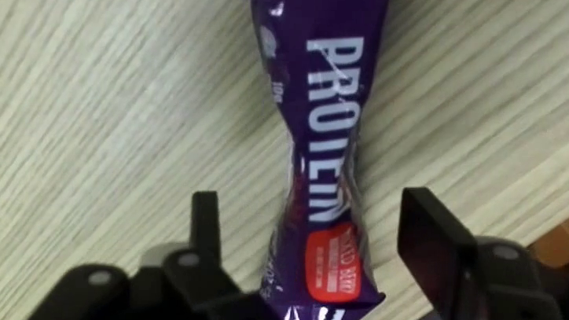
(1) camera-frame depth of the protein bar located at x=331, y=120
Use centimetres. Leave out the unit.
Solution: 17
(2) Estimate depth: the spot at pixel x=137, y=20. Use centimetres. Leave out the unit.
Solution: 19
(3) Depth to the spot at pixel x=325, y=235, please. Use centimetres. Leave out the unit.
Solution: 19
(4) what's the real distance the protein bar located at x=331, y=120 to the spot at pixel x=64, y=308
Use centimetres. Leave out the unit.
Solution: 9
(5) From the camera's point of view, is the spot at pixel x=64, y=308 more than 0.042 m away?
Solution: Yes.
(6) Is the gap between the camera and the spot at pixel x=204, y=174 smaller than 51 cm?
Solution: Yes.
